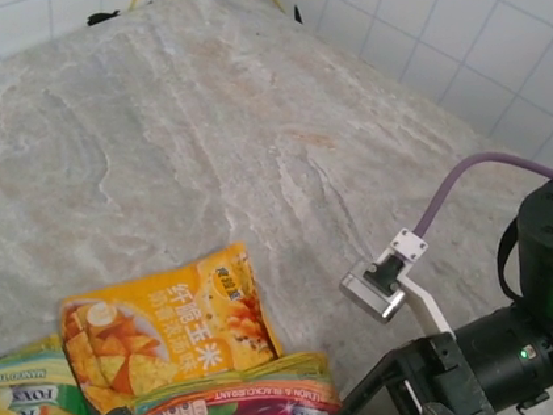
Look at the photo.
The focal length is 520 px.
The colourful packet @ (150, 332): how long? Report lengths in cm. Roughly is fine. Reply in plain English.
Tip to tip, the colourful packet @ (150, 332) measures about 14 cm.
How far away from the viewer does the colourful packet @ (150, 332) sit? Report lengths in cm. Roughly is fine. Reply in plain English.
The colourful packet @ (150, 332) is at a depth of 36 cm.
